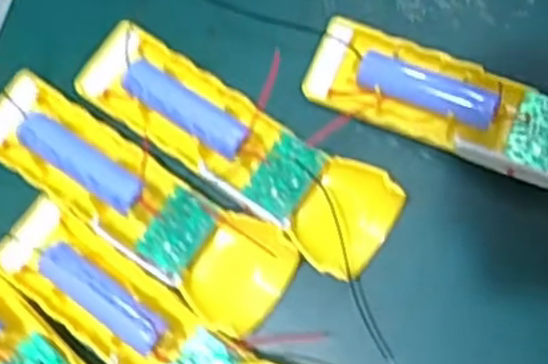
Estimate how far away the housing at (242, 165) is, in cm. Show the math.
Edges: (106, 38), (385, 242)
Actual size: about 16.4 cm
Size in pixels = sqrt((385 - 106)^2 + (242 - 38)^2) = 346 px
Focal length: about 810 px
Depth = focal length * actual size / size in pixels = 810 * 16.4 / 346 = 38.4 cm
